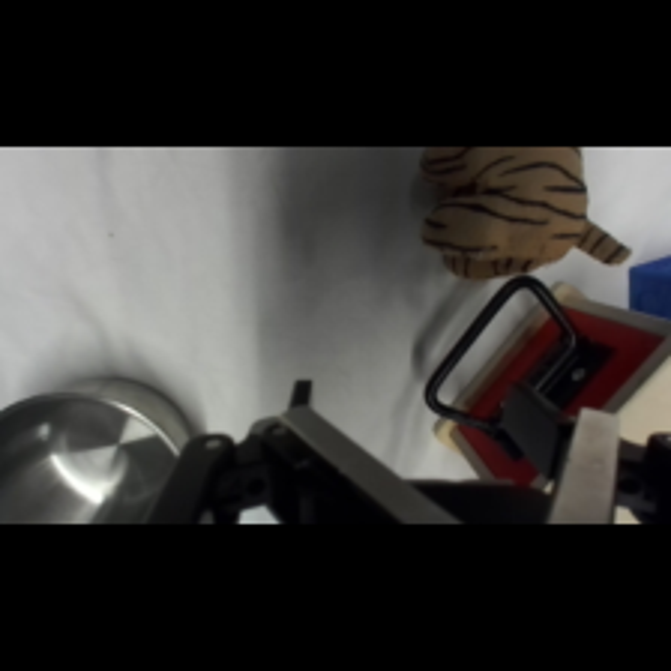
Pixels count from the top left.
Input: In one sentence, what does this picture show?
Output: It shows a robot gripper above a white surface with a metal container, a tiger-striped soft toy, a red framed panel with a black handle and part of a blue object.
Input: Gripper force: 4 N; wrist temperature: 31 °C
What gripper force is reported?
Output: 4 N
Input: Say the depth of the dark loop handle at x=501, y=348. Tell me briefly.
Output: The depth is 28.3 cm.
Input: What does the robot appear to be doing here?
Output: Possibly reaching toward a black handle
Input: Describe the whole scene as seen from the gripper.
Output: A gripper's jaws hover over a white cloth-like surface. A shiny metal bowl or pot sits at the lower left, while a striped plush toy lies at the upper right. Near the right side there is a red panel with a pale frame and a black loop handle, with part of a blue object at the edge.
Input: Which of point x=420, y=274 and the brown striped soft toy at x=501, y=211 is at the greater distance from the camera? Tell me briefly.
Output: Point x=420, y=274 is further.
